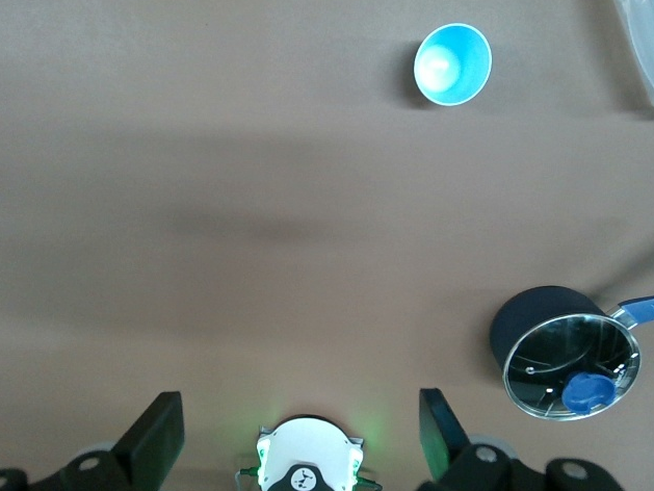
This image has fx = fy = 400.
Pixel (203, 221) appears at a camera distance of 57.7 cm.
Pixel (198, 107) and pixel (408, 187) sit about 29.4 cm from each other.
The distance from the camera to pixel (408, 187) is 53.7 cm.
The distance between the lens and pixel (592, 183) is 51.5 cm.
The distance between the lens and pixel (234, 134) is 53.0 cm.
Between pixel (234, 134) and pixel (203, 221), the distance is 13.3 cm.
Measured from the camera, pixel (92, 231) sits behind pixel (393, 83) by 10.4 cm.
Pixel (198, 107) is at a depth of 52.1 cm.
